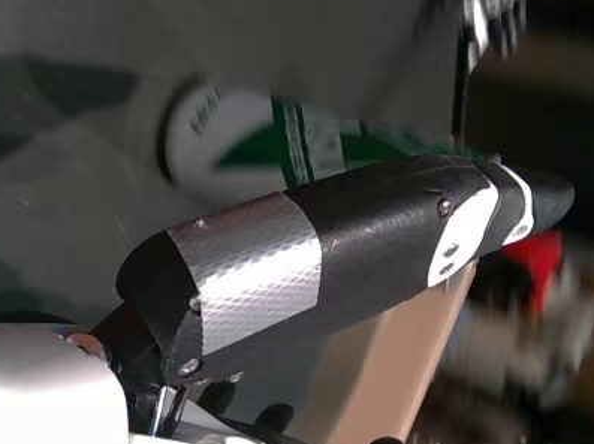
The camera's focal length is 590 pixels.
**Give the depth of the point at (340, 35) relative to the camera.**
approx. 37cm

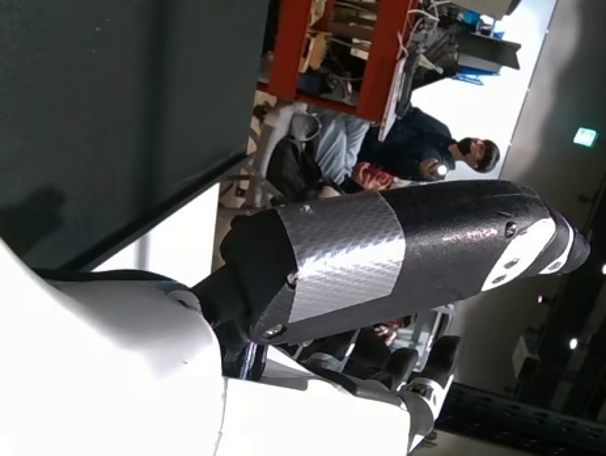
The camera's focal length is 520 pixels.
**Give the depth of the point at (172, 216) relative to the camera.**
approx. 41cm

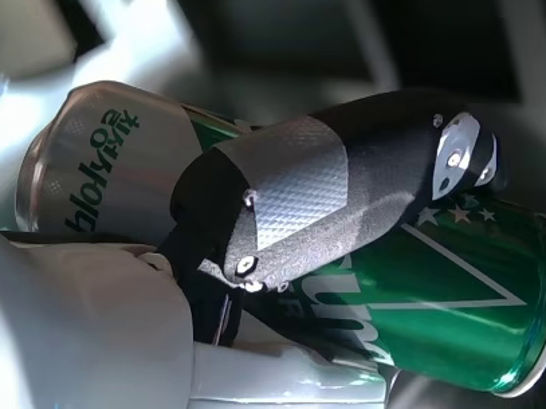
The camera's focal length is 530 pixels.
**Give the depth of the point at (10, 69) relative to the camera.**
approx. 183cm

